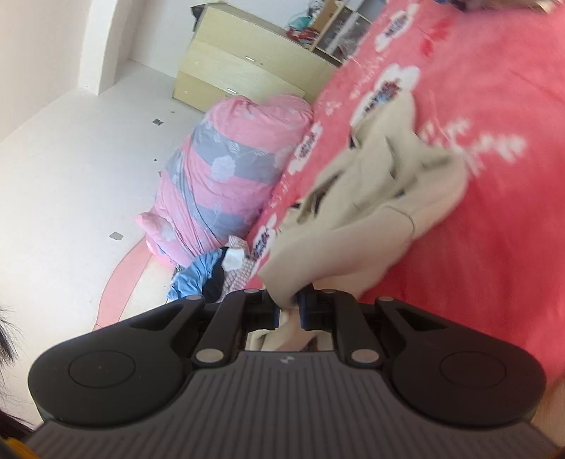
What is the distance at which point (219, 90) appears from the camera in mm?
2249

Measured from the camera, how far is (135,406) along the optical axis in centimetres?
3.6

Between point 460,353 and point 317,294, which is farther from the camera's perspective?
point 317,294

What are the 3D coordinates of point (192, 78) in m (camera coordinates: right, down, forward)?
(-0.915, -1.340, 2.182)

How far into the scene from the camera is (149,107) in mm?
2200

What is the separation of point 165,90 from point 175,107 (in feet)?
1.11

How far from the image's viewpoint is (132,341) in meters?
0.06

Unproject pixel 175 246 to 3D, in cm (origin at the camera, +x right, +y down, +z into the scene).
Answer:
(-52.0, 13.1, 114.5)

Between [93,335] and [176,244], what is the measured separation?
119.0 centimetres

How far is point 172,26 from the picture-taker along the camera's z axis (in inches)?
84.34

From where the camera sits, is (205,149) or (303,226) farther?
(205,149)

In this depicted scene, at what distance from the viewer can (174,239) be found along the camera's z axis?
1.15m

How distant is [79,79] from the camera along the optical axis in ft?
5.93

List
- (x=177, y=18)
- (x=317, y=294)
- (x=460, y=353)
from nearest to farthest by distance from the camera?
(x=460, y=353)
(x=317, y=294)
(x=177, y=18)

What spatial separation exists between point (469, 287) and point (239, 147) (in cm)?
103.8

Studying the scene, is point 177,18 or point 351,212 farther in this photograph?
point 177,18

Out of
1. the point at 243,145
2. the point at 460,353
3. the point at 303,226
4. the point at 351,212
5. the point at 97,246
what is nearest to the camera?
the point at 460,353

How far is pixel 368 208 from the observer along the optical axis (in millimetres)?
331

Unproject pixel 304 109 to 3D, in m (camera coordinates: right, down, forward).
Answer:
(0.082, -0.524, 1.201)

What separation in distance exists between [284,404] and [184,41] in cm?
320.4

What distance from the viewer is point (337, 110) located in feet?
2.67

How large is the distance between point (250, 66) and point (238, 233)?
168.3cm

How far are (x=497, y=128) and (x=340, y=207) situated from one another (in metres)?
0.26
